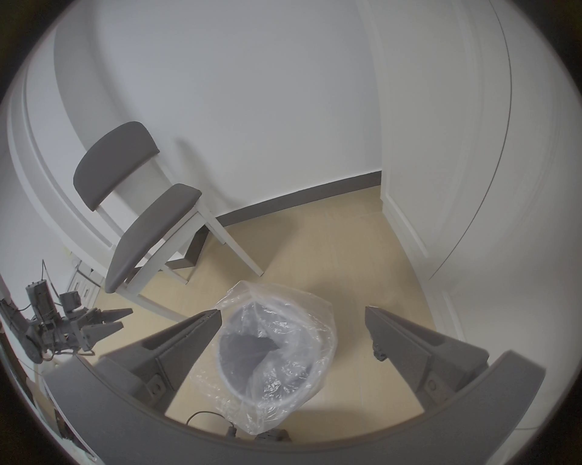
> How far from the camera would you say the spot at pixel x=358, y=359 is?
35.8 cm
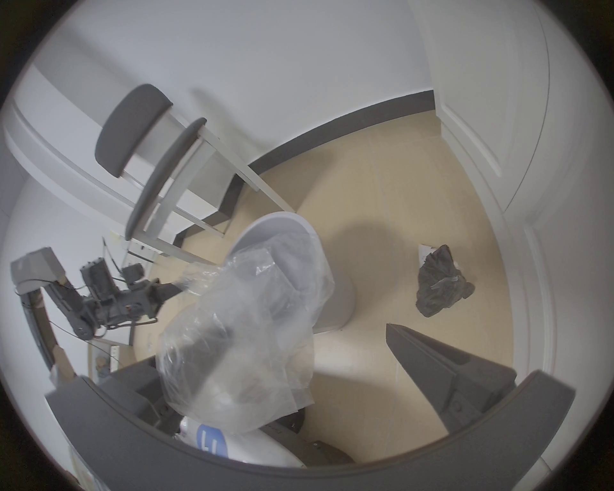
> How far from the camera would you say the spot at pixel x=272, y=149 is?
78.9 cm
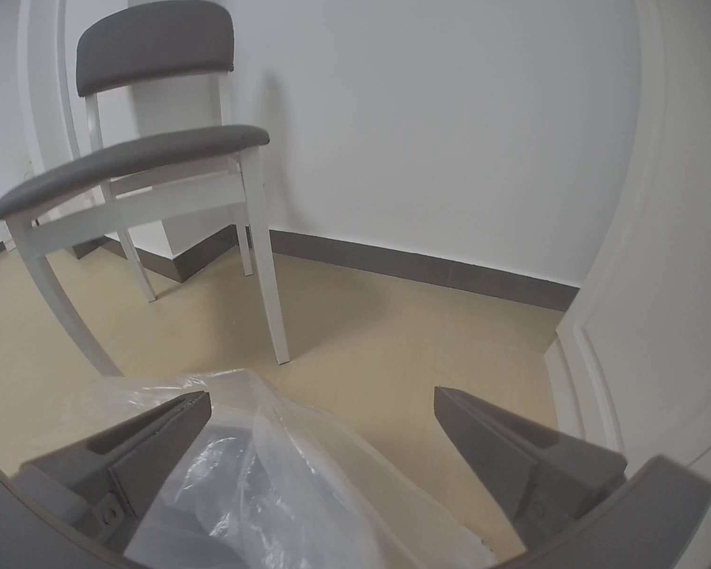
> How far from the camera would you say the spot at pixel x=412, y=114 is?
50.9 cm
